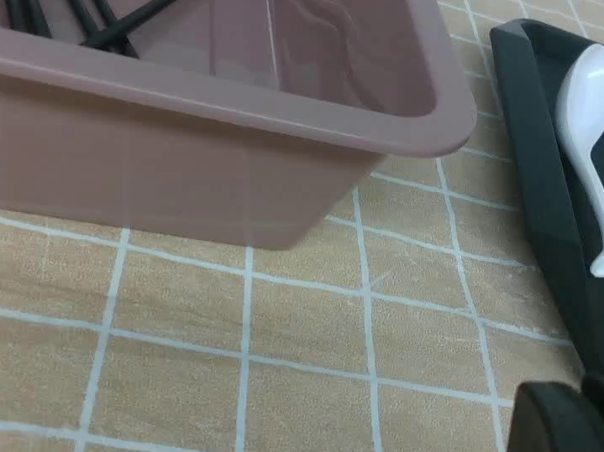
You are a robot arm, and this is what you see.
Q1. Which has the larger depth value, pixel (370, 100) or pixel (586, 102)?
A1. Pixel (586, 102)

Q2. What distance separates pixel (18, 301) from the camera?
A2. 0.240 m

Q3. quick check: pixel (81, 101) or pixel (484, 434) closer to cam?
A3. Pixel (81, 101)

Q4. Find the depth of pixel (518, 303).
A4. 0.326 m

Q5. How far away does pixel (401, 393) sit from the point where this was shot?
A5. 0.269 m

Q6. Please give distance of pixel (518, 303) from pixel (18, 301).
A6. 0.202 m

